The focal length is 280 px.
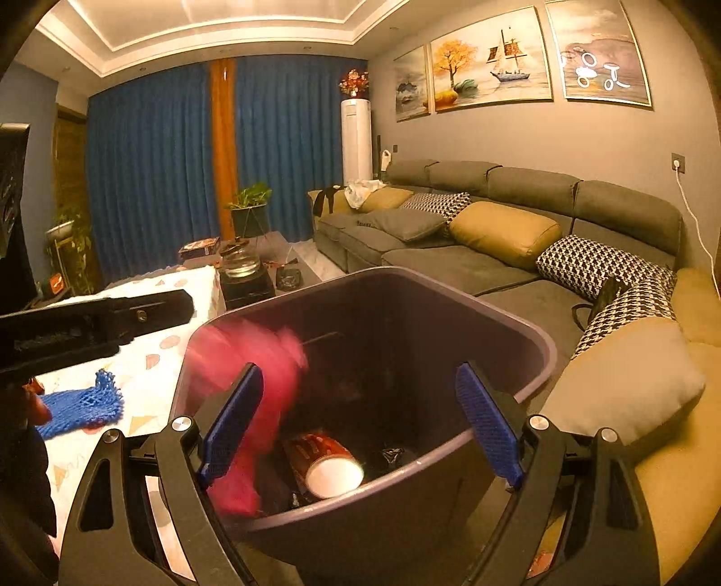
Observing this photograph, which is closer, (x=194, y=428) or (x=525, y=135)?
(x=194, y=428)

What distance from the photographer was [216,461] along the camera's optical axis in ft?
0.210

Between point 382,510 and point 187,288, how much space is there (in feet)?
1.618

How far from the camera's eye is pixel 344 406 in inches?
13.08

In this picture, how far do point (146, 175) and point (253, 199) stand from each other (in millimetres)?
2219

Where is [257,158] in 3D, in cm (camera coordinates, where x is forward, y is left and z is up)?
(276.6, 114.9, 155.8)

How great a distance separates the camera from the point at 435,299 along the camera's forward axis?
0.245 metres

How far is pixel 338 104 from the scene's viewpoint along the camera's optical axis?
9.438 feet

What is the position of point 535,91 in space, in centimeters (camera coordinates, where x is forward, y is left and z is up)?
(116.2, -114.6, 131.7)

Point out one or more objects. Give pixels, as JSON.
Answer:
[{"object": "red paper cup", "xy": [328, 463]}]

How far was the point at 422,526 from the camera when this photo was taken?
135 millimetres

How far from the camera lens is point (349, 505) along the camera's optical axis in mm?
81

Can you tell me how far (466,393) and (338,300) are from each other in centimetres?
21.9

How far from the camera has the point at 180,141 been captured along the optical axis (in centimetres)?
228.5

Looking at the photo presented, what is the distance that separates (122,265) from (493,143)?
3.926 meters

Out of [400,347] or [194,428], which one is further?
[400,347]

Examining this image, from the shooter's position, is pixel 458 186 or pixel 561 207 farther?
pixel 458 186

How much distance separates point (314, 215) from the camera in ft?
8.664
